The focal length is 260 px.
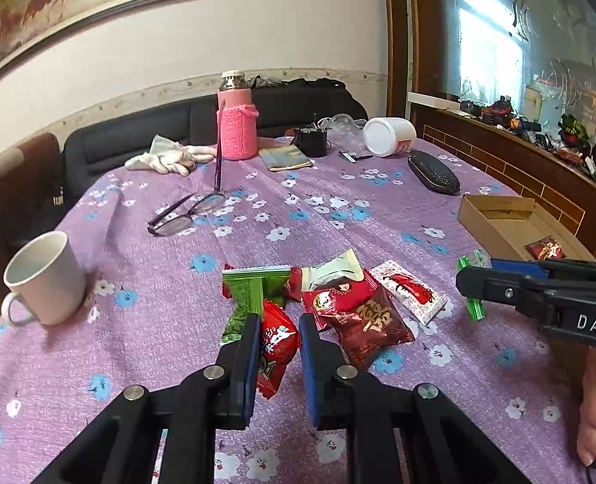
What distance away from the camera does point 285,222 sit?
0.30m

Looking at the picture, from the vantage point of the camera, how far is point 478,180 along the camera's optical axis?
44.3 centimetres

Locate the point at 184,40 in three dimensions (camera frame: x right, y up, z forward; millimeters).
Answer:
(-640, 1206, 1118)

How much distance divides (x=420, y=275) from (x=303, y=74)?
167.9cm

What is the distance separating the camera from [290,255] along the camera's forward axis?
10.26 inches

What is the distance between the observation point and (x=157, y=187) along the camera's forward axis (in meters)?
0.42

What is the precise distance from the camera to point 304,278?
0.23 meters

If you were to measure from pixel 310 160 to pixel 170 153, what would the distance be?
0.934ft

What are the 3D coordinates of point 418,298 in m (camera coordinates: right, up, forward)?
(0.101, -0.046, 0.202)

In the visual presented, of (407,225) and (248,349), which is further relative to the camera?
(407,225)

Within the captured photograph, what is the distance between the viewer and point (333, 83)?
1.46 m

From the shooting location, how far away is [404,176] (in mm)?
445

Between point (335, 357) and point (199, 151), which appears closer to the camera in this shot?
point (335, 357)

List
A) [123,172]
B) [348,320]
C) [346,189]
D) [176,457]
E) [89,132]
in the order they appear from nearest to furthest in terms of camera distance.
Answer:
[176,457], [348,320], [346,189], [123,172], [89,132]

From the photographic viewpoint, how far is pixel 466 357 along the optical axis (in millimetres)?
160

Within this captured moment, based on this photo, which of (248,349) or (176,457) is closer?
(176,457)

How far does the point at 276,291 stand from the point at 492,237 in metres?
0.26

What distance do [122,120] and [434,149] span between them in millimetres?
1504

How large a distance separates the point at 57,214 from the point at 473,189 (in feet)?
5.43

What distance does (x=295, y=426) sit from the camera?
0.13m

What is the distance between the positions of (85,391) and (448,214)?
0.46 m

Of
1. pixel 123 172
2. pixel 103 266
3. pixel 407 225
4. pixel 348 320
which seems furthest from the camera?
pixel 123 172

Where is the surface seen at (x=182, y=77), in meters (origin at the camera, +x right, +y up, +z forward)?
(-0.671, 1.001, 1.244)
